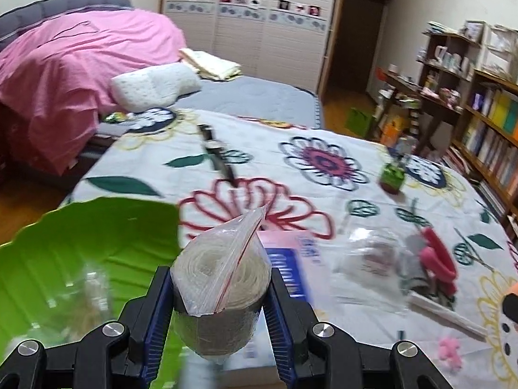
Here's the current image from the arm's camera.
Order the green leaf-shaped tray and the bagged roll by distance to the camera: which is closest? Tell me briefly. Answer: The nearer one is the bagged roll.
Set the gripper width for the bagged roll: how wide is it? Tell me briefly. Answer: I'd say 3 centimetres.
